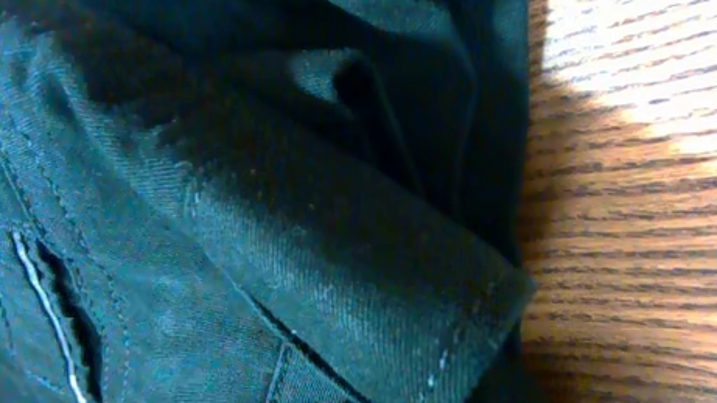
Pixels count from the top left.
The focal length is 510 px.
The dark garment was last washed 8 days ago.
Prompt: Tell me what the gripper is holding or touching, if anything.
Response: No gripper is visible.

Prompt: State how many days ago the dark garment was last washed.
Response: The dark garment was last washed 8 days ago.

Prompt: Is the spot at pixel (484, 134) more than 16 cm from where the picture was taken? (yes/no)
Response: No

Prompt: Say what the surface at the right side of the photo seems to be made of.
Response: It seems to be made of wood, with a visible striped grain.

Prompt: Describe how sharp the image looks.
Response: The image is somewhat soft and grainy, with fine details smeared.

